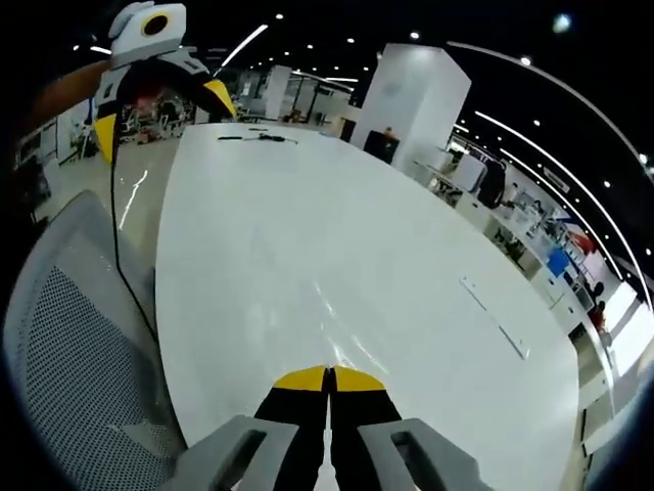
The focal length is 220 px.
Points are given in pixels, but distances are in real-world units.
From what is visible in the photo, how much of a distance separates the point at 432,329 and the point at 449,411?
0.460 feet

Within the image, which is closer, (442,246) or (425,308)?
(425,308)

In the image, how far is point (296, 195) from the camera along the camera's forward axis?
0.518 meters

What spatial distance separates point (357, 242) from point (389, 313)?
170 mm

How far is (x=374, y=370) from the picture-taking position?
238mm

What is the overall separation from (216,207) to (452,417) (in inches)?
21.27

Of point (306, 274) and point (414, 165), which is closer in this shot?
point (306, 274)

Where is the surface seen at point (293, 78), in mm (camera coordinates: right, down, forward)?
(-893, -4857, 4140)

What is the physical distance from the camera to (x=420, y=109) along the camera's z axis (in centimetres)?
194.0

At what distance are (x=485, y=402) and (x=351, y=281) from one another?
313mm

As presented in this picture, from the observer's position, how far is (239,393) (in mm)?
176

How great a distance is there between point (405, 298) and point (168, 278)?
1.218ft

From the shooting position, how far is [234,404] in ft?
0.541

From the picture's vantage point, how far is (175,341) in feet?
0.613

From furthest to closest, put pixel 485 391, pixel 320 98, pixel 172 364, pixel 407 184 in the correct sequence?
pixel 320 98, pixel 407 184, pixel 485 391, pixel 172 364

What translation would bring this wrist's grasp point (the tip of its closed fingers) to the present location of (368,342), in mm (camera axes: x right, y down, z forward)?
(42, 48, 140)

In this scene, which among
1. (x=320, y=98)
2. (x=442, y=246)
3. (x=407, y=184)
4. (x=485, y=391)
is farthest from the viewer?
(x=320, y=98)

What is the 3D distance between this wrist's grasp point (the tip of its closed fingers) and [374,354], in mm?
150

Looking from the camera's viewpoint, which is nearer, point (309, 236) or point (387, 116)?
point (309, 236)

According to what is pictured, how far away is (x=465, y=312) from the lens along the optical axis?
372mm

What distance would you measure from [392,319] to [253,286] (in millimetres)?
206

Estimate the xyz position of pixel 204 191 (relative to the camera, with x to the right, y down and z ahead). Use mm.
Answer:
(-280, -162, 421)

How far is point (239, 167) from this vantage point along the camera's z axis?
0.572 metres

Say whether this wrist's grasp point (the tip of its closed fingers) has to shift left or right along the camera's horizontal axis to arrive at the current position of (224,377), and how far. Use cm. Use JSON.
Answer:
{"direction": "left", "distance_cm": 11.7}

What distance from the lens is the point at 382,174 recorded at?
96.1 centimetres

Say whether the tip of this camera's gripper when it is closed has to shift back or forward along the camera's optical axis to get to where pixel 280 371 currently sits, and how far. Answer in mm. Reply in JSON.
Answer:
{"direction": "forward", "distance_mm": 80}

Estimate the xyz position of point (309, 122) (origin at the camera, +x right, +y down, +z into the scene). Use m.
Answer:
(-0.491, -3.704, 4.860)
